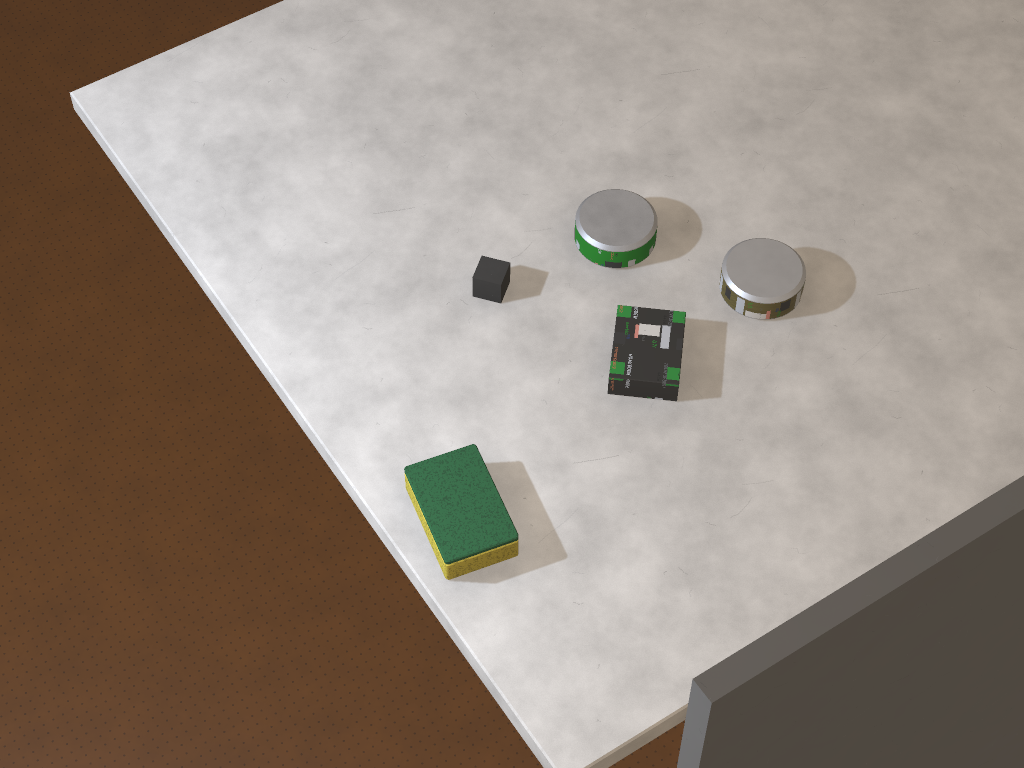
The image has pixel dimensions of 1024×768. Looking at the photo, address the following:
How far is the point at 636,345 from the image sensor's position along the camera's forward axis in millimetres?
1828

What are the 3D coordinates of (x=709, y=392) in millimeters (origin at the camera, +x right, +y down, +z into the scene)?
(194, 8, 1831)

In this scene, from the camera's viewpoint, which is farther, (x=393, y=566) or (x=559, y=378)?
(x=393, y=566)

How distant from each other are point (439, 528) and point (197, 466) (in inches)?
44.09

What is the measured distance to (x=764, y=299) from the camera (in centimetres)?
185.6

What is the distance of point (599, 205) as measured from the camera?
1.926m

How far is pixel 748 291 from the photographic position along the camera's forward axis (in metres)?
1.860

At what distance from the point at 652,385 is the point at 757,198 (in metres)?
0.290

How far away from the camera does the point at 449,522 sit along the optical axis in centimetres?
170.2

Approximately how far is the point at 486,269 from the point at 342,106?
30.5 centimetres

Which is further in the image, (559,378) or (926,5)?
(926,5)

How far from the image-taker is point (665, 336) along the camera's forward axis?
1834mm

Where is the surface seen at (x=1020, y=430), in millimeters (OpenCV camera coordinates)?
(493, 45, 1805)

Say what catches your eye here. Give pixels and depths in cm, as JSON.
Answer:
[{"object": "sponge", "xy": [461, 511], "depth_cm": 170.9}, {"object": "box", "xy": [647, 353], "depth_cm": 182.2}]

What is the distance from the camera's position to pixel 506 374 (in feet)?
6.046

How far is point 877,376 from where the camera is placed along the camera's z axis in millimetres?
1842

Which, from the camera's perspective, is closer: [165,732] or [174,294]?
[165,732]

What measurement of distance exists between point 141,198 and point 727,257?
629 mm
